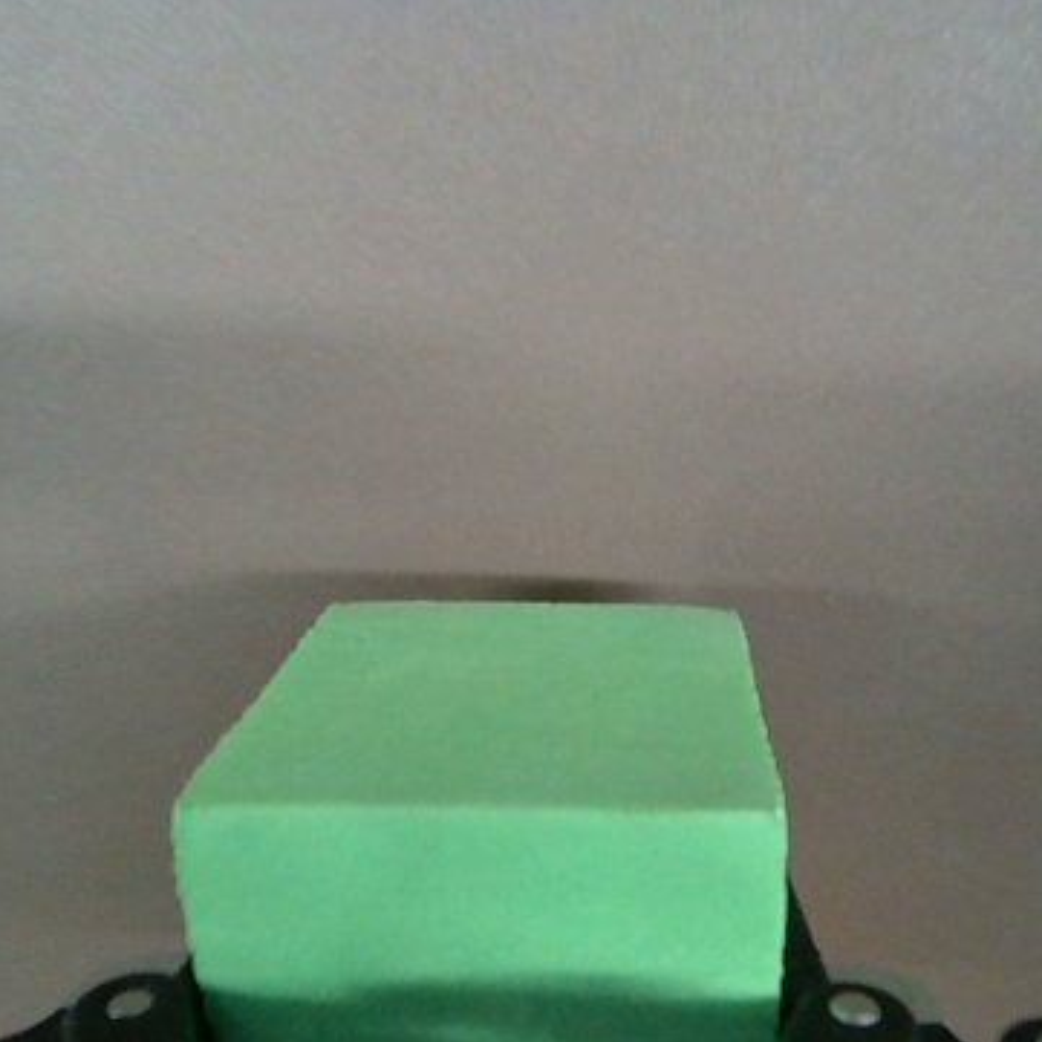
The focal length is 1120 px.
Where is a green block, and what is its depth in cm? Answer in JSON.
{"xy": [483, 847], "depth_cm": 10.5}
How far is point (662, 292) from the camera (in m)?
0.180
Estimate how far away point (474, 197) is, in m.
0.177
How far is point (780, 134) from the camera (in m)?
0.174
